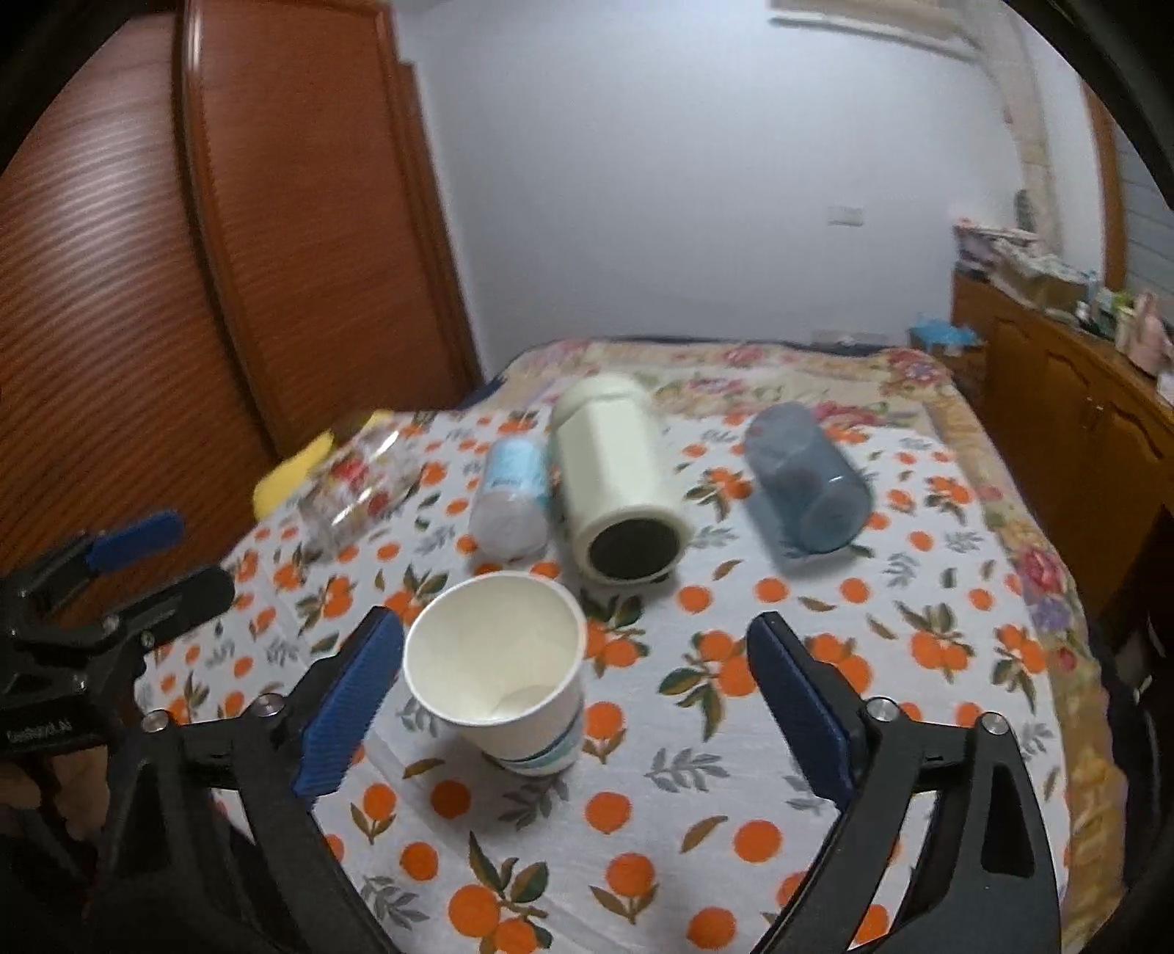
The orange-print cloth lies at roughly one hundred sixty-four millimetres from the camera.
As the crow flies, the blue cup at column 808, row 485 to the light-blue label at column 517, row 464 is one hundred ninety-six millimetres.
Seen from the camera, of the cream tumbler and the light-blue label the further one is the light-blue label.
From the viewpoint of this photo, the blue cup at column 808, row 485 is two hundred fifty-two millimetres away.
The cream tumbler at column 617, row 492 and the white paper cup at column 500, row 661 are one hundred ten millimetres apart.
